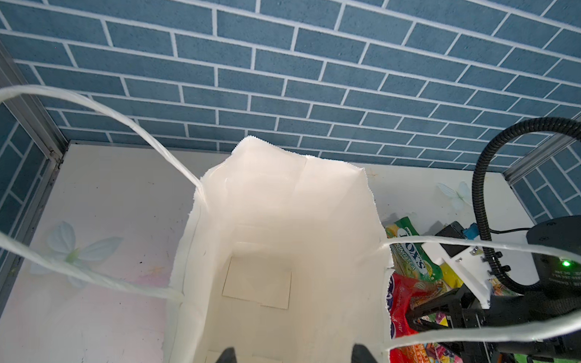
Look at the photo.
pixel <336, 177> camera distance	10.0 in
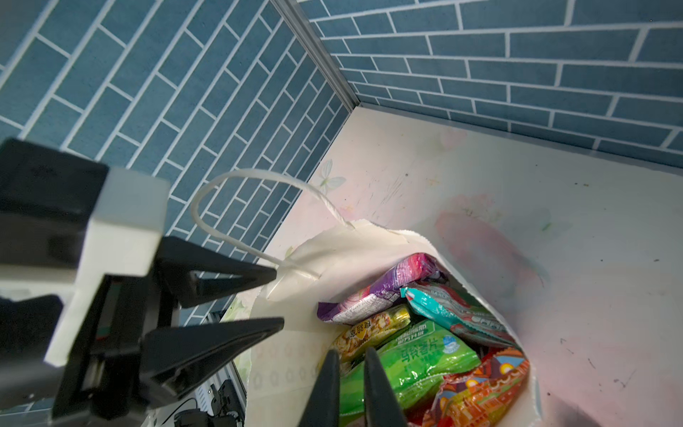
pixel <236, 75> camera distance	20.6 in
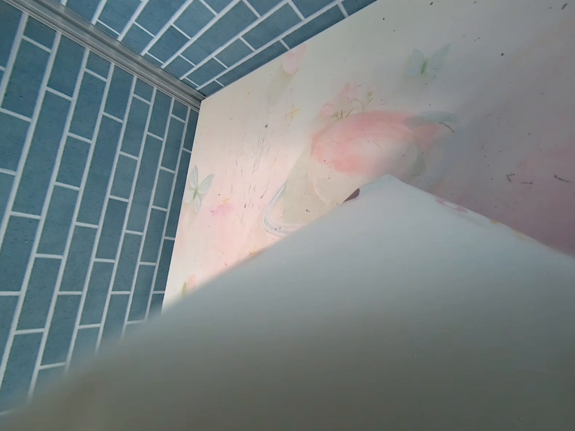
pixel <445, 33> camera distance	10.0 in
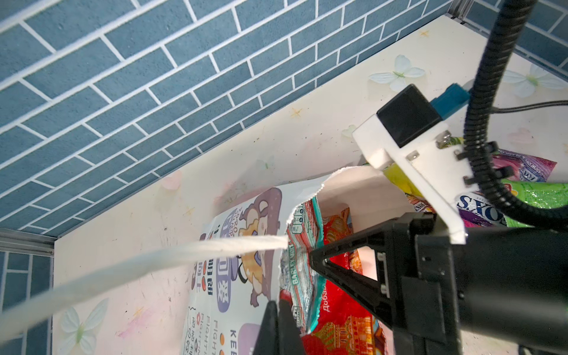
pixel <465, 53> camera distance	18.0 in
